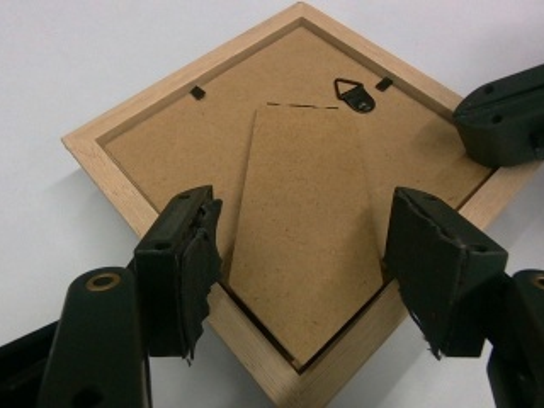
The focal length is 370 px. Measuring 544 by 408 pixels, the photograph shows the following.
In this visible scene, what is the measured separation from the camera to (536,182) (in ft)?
0.503

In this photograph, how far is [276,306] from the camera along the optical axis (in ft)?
0.310

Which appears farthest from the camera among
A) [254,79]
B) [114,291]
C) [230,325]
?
[254,79]

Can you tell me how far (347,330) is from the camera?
0.314 ft

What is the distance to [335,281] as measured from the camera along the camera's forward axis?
0.326 ft

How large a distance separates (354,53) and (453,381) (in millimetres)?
125

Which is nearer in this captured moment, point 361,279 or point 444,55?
point 361,279

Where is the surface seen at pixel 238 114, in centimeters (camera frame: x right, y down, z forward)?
(-1.2, -3.3, 13.8)

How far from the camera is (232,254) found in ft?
0.331

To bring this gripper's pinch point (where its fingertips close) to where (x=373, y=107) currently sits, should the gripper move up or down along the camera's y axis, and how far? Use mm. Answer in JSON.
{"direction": "up", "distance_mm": 44}

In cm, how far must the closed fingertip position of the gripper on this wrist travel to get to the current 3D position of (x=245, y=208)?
2.0

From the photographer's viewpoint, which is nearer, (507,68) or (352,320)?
(352,320)

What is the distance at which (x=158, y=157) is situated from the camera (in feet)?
0.421

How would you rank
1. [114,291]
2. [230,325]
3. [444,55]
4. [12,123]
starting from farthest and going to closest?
[444,55]
[12,123]
[230,325]
[114,291]

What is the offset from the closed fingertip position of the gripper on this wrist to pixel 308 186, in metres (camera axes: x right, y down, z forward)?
(0.003, -0.013, 0.002)

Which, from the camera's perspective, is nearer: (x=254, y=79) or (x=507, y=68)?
(x=254, y=79)

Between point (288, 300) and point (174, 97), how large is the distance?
0.090m

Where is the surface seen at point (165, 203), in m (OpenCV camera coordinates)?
(-0.034, 0.000, 0.119)

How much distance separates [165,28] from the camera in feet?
0.683

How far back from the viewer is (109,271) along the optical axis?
68mm

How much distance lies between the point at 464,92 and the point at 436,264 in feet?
0.462

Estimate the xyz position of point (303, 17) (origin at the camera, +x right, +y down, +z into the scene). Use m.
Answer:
(0.014, -0.082, 0.161)

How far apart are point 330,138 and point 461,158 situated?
0.046 m

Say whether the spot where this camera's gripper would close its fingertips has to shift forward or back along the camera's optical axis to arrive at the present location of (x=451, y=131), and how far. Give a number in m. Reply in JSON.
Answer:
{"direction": "forward", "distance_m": 0.020}

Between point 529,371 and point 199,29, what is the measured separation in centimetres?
21.0

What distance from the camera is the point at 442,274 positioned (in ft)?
0.229

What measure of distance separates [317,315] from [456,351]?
0.112 ft
